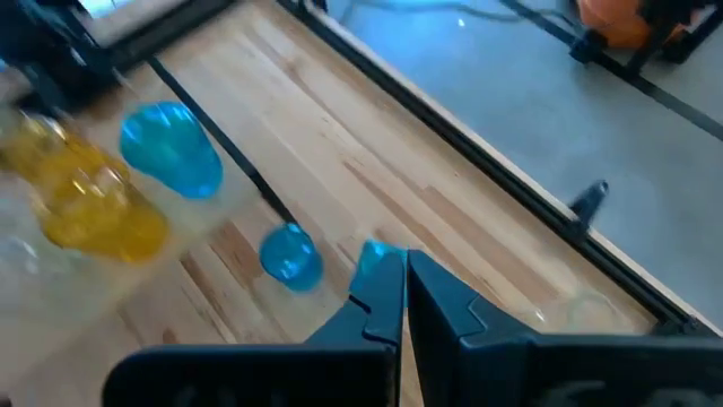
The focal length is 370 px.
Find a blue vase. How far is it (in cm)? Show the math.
Pixel: (166, 148)
Edges: (157, 178), (192, 116)
Apparent span = sqrt((192 - 157)**2 + (178 - 116)**2) = 71 px
True span ~ 6.3 cm
Distance = focal length * true span / apparent span = 370 * 6.3 / 71 = 32.8 cm
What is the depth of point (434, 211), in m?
0.522
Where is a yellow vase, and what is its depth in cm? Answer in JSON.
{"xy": [98, 219], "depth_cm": 29.0}
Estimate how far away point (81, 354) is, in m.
0.464
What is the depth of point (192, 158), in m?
0.328
